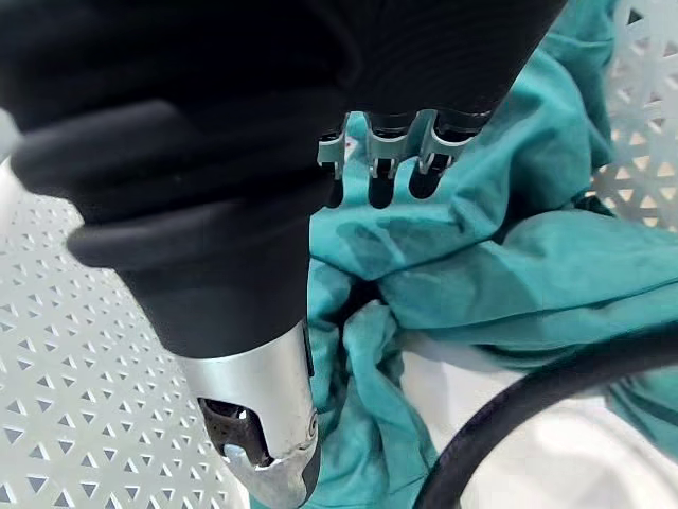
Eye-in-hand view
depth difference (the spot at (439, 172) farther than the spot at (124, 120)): 10 cm
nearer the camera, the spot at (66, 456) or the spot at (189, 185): the spot at (189, 185)
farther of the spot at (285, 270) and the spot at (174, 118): the spot at (285, 270)
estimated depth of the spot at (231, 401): 7 cm
